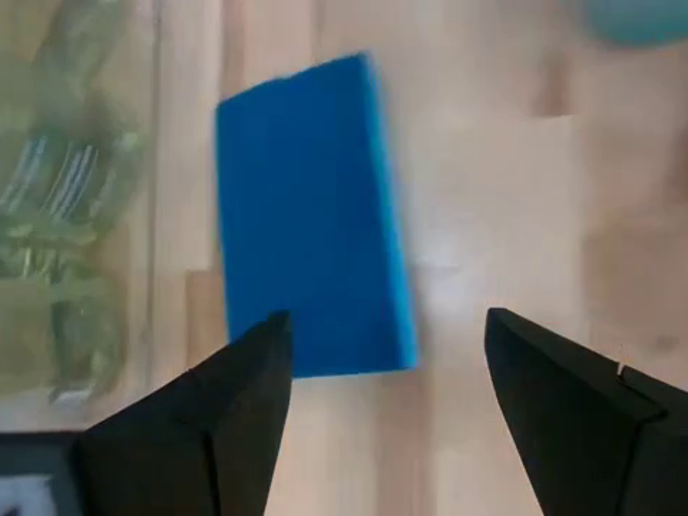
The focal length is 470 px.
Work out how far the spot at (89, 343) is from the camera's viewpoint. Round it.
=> Approximately 0.20 meters
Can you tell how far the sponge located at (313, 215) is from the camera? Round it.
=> Approximately 0.16 meters
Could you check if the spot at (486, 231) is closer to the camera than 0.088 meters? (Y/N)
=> N
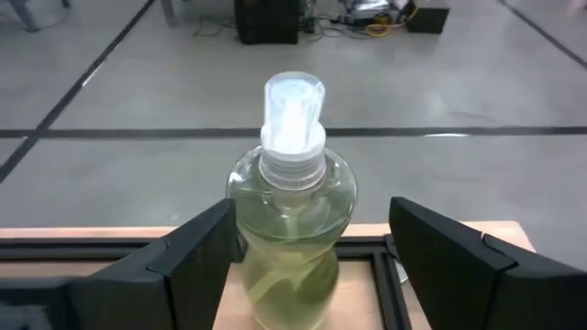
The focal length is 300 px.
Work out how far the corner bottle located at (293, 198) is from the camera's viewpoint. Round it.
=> Approximately 0.12 meters
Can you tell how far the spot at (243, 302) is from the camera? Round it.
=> Approximately 0.29 meters
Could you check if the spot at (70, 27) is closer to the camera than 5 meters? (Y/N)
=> Y
